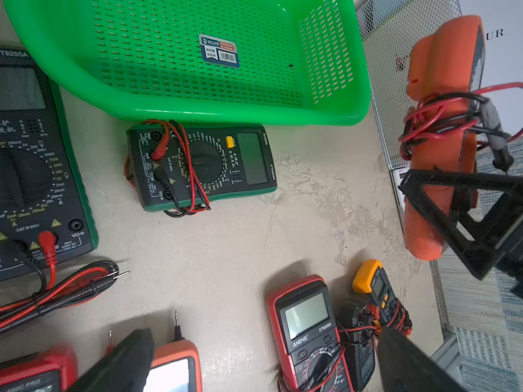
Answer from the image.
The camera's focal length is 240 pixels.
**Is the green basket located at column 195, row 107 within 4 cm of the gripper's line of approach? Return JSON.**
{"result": false}

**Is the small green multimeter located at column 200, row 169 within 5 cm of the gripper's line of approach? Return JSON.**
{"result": false}

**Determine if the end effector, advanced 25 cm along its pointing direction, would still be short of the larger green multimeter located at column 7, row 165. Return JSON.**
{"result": false}

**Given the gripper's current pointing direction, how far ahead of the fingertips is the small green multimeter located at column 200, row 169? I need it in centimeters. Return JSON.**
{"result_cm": 18.3}

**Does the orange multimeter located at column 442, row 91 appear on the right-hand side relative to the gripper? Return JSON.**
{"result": true}

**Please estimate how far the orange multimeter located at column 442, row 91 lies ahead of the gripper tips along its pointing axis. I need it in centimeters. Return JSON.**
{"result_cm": 14.1}

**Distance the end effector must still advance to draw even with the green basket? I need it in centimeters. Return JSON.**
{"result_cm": 14.4}

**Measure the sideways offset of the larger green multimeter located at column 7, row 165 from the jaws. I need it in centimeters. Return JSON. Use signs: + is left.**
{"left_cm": 19.5}

